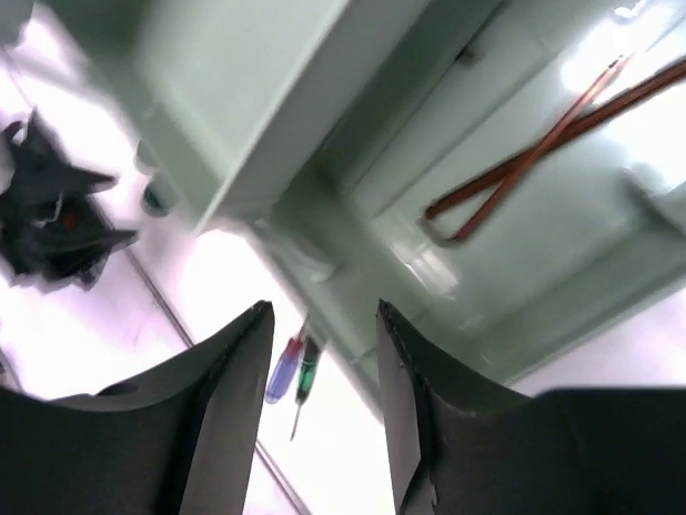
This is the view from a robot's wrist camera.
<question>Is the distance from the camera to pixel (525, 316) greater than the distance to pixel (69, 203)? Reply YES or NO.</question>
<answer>NO.</answer>
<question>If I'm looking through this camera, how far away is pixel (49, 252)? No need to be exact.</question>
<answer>0.32 metres.</answer>
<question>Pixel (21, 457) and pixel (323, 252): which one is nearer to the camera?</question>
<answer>Pixel (21, 457).</answer>
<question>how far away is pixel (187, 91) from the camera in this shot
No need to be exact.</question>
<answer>0.23 metres.</answer>
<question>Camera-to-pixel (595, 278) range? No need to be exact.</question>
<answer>0.25 metres.</answer>
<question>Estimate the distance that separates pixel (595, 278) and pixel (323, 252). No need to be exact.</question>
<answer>0.16 metres.</answer>
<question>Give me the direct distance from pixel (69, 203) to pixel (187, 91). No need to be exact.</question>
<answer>0.40 metres.</answer>
